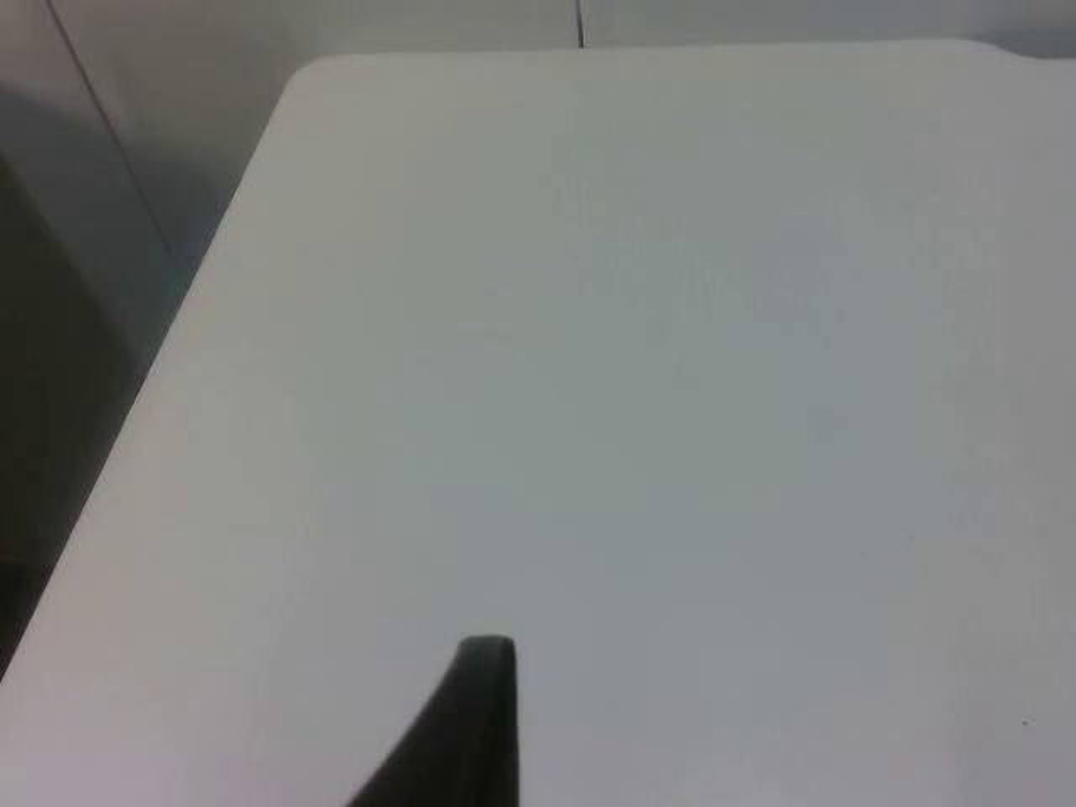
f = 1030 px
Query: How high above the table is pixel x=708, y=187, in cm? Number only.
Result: 0.0
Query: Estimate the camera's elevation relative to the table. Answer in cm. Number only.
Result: 39.7
